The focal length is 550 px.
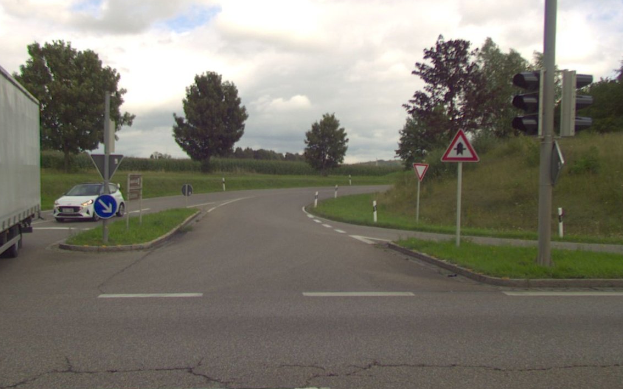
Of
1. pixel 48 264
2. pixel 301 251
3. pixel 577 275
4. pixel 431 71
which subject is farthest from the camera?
pixel 431 71

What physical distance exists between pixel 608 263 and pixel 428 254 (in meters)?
3.62

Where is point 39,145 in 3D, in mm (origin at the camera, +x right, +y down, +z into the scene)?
(-6986, -1231, 13446)

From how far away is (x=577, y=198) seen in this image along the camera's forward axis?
79.7 ft

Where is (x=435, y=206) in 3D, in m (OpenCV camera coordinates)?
(6.17, 0.55, 28.58)

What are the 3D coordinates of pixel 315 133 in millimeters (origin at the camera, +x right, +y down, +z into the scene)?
(416, -7717, 71240)

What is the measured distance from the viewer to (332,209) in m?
34.4

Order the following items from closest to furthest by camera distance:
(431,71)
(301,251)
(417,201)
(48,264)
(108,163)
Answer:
(48,264), (301,251), (417,201), (431,71), (108,163)

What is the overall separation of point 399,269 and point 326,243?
4.91 metres

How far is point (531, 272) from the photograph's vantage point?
922cm

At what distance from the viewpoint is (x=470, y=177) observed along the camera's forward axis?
1187 inches

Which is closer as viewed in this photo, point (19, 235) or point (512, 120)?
point (19, 235)

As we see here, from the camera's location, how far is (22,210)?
35.9 ft

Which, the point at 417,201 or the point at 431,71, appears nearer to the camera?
the point at 417,201

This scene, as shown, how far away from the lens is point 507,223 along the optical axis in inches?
954

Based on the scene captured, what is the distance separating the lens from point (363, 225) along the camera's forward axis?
82.2 feet

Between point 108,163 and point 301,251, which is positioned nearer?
point 301,251

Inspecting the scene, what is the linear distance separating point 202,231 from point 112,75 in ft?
98.4

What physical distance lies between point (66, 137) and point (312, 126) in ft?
118

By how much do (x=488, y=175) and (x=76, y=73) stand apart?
3105cm

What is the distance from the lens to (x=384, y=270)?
10505 millimetres

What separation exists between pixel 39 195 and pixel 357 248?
27.1 ft

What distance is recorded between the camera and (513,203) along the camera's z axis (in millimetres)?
25574
